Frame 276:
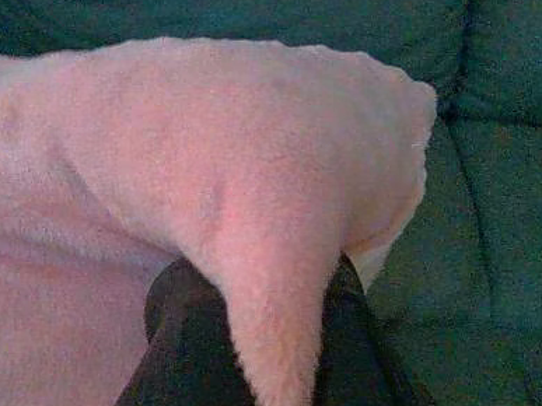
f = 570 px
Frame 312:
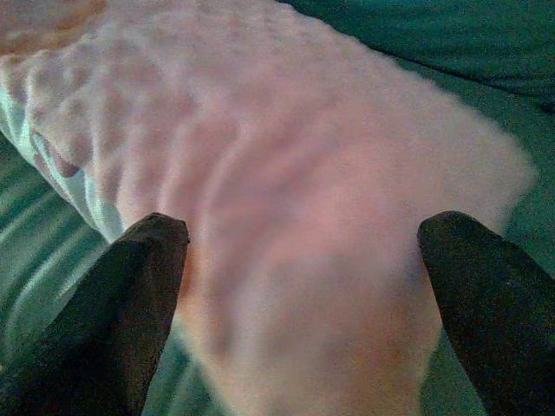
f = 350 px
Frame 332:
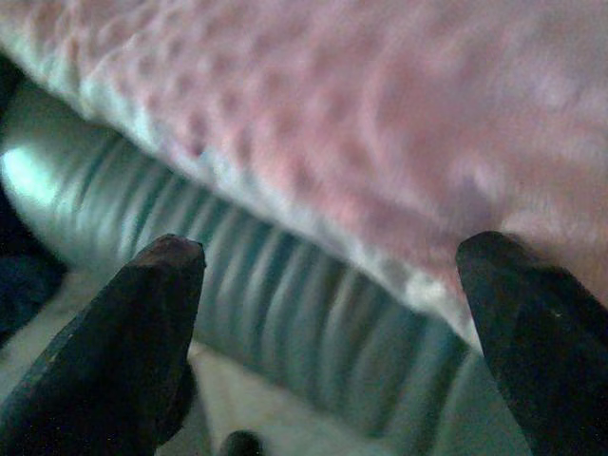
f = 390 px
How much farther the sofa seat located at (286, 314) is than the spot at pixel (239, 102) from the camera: three centimetres.
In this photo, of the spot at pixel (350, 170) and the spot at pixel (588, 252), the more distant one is the spot at pixel (350, 170).
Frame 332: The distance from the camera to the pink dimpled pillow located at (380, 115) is ten centimetres.
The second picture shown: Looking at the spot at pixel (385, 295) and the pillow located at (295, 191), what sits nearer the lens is the spot at pixel (385, 295).
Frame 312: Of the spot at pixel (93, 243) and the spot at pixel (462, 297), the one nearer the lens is the spot at pixel (462, 297).
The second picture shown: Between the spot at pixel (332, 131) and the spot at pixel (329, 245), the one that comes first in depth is the spot at pixel (329, 245).
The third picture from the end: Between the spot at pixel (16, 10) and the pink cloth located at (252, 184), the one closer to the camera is the pink cloth located at (252, 184).
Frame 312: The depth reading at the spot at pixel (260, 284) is eleven centimetres.
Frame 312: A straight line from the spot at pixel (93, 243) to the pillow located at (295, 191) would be ten centimetres long.
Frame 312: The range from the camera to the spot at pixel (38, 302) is fifteen centimetres.
